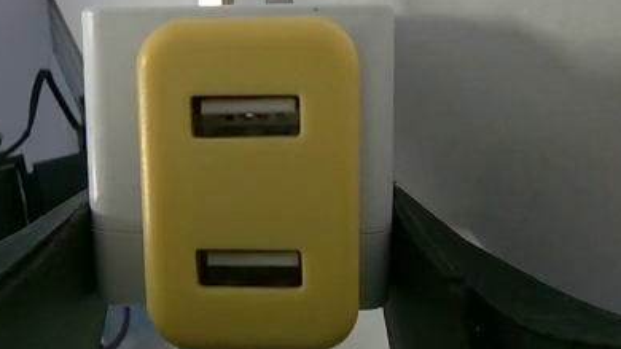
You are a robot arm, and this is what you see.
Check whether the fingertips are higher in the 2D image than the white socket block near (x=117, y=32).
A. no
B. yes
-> A
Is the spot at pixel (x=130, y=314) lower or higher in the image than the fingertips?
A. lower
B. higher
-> A
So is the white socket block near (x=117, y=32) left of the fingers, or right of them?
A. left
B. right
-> A
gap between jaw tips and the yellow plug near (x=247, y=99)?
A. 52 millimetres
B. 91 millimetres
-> A
